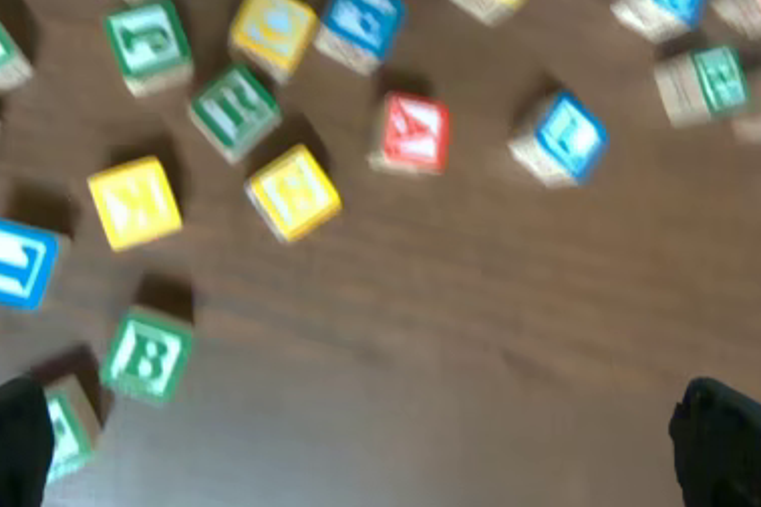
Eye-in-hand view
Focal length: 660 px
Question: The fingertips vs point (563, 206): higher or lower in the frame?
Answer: The fingertips are lower in the frame.

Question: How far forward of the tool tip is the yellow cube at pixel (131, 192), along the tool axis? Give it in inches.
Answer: The remaining forward travel before the fingers are even with the yellow cube at pixel (131, 192) is 6.7 in.

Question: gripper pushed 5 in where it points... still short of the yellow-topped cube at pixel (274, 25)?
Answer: yep

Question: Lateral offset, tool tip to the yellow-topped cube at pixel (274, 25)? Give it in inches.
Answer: I need to move sideways to line up with the yellow-topped cube at pixel (274, 25), and the move is 1.4 in to the left.

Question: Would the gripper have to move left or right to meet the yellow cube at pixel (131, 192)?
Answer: The lateral correction needed for the yellow cube at pixel (131, 192) is to the left.

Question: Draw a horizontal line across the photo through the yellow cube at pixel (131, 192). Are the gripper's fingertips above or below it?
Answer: In the photo, the gripper's fingertips are below the yellow cube at pixel (131, 192).

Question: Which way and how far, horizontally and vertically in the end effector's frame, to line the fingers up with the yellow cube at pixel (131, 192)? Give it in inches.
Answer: The sideways and vertical offset from the gripper's axis to the yellow cube at pixel (131, 192) is 3.7 in to the left and 1.9 in down.

